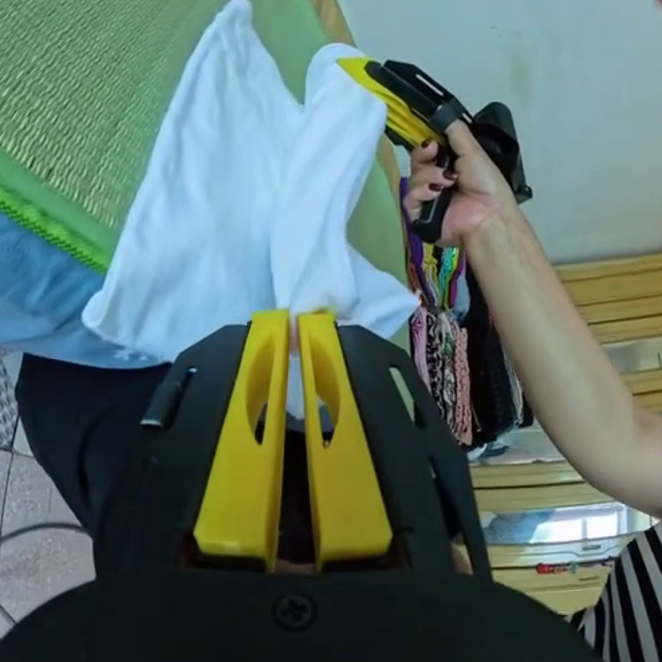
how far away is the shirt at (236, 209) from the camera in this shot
297 mm
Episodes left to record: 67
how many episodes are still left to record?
There are 67 episodes left to record.
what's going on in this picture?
A person is using handheld grippers with yellow jaws to hold up a piece of white fabric next to a bed or table covered with a green-edged woven mat.
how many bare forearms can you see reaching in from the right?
There is one bare forearm coming in from the right.
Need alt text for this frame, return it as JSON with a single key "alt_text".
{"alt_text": "Wrist view of yellow and black grippers holding a white cloth beside a green woven mat"}
